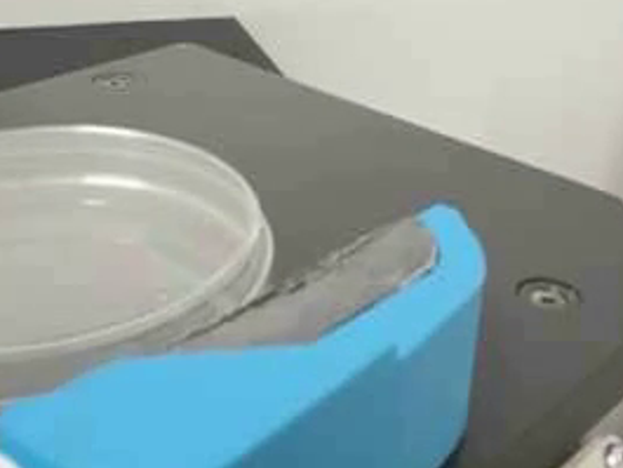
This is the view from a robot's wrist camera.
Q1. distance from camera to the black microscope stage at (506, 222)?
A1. Approx. 21.2 cm

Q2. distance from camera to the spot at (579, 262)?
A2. Approx. 19.9 cm

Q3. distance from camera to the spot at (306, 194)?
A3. Approx. 22.3 cm

